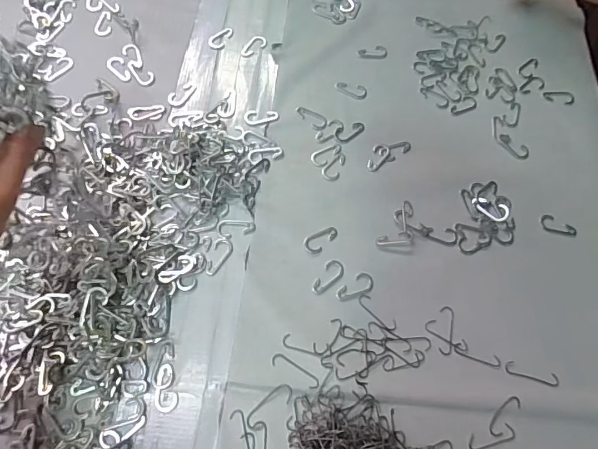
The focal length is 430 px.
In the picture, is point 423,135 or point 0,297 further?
point 423,135

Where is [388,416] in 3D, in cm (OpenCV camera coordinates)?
(7.4, 15.8, 35.0)

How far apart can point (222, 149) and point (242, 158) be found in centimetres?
2.3

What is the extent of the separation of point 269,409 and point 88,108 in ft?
1.164

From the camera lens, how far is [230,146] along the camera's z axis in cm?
44.2

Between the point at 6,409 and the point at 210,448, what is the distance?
0.536 ft

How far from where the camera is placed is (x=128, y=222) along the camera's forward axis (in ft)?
1.301

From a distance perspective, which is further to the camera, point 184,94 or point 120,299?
point 184,94

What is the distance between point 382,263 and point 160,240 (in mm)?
208

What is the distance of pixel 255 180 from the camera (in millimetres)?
430

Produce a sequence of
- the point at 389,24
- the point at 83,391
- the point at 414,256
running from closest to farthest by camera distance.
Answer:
the point at 83,391 < the point at 414,256 < the point at 389,24

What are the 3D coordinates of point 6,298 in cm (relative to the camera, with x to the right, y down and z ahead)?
(-25.5, 6.4, 37.1)

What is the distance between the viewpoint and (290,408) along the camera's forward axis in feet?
1.142

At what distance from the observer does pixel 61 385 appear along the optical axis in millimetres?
339

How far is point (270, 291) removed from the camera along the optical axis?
15.21 inches

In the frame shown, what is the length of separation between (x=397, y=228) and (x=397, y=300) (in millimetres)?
72

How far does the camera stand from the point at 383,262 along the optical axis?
404 millimetres

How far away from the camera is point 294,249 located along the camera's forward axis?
1.324 ft

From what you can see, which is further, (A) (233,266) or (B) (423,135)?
(B) (423,135)

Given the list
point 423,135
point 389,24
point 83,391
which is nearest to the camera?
point 83,391

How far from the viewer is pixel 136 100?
465 mm

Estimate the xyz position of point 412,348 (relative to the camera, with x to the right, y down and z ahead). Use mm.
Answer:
(100, 109, 375)

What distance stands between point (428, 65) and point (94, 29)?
15.69 inches
